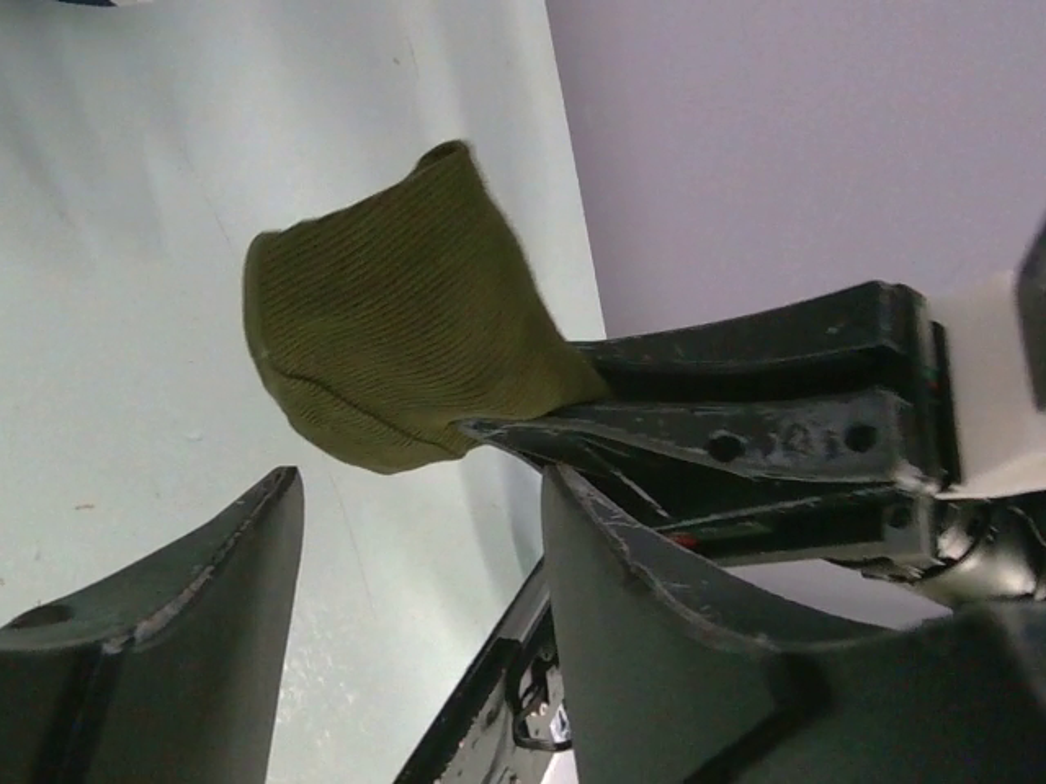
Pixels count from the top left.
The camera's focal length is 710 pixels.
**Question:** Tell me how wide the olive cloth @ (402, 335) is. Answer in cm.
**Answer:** 8.1 cm

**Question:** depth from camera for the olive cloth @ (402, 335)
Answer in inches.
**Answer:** 7.2 in

